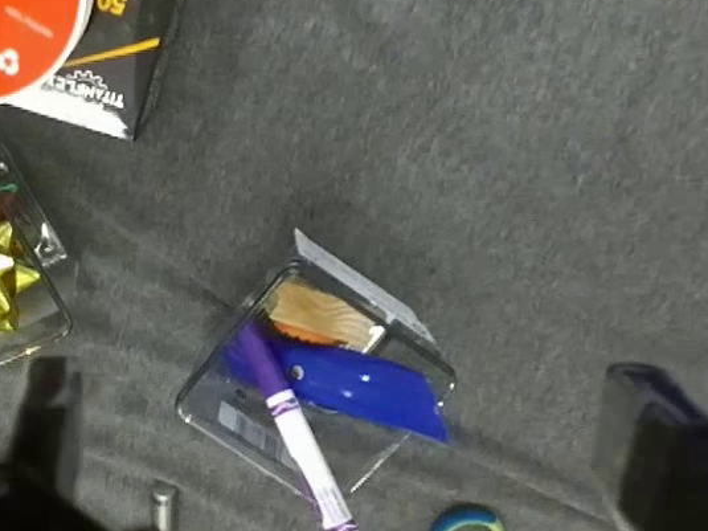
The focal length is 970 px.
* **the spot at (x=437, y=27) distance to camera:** 48.6 cm
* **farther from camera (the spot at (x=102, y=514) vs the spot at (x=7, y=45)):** The spot at (x=102, y=514)
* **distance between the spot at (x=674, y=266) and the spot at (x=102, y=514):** 35.7 cm
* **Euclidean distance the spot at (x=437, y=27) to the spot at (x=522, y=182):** 9.0 cm
